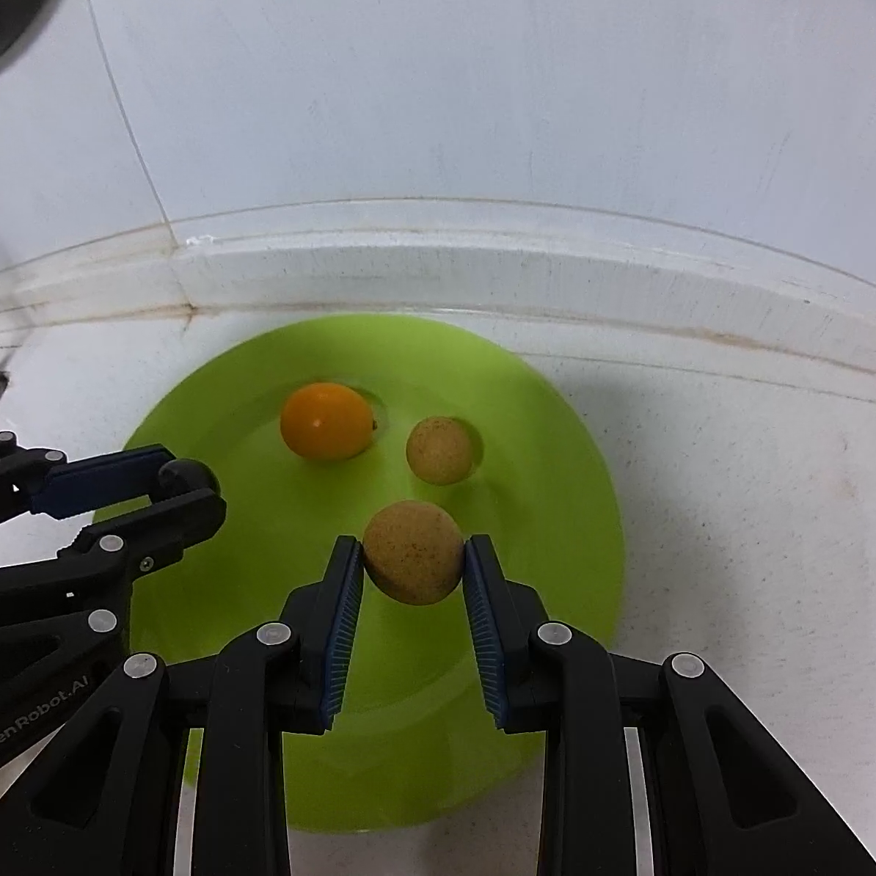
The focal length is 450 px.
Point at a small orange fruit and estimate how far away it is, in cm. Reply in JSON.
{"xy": [326, 420], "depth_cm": 17.6}
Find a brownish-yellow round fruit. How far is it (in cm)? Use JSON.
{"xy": [411, 539], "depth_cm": 11.2}
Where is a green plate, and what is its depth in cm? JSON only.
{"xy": [411, 745], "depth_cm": 12.1}
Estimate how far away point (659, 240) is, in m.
0.196
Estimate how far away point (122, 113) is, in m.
0.166
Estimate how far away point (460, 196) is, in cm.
20.4
